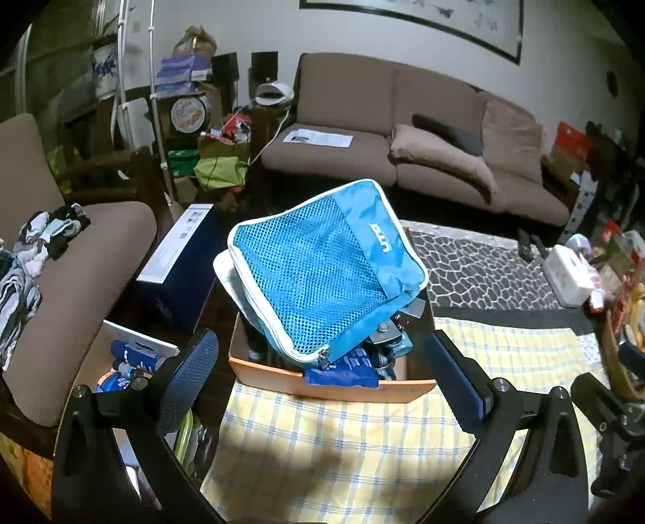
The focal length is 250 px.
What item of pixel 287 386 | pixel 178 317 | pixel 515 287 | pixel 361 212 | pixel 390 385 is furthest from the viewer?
pixel 178 317

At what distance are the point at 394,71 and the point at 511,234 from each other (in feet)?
3.953

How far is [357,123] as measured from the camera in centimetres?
134.8

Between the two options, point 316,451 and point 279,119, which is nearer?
point 316,451

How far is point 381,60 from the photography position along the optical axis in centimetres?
116.6

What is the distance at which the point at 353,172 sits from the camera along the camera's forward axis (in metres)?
1.006

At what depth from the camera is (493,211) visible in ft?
3.266

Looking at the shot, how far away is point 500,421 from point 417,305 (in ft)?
0.906

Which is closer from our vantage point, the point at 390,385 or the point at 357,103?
the point at 390,385

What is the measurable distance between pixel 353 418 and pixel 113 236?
0.696 metres

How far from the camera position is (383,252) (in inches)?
11.93

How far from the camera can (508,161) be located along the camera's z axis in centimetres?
120.5

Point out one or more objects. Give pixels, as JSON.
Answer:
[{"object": "orange box", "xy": [334, 389]}, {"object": "blue mesh pouch", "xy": [322, 266]}]

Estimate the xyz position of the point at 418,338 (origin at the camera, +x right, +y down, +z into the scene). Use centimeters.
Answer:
(13.8, 11.0, 31.9)

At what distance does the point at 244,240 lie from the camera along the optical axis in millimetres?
260

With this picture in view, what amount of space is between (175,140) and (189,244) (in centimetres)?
98.5

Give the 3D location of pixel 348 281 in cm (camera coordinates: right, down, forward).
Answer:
(3.2, 2.4, 28.1)

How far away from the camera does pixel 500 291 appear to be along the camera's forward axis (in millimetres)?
464
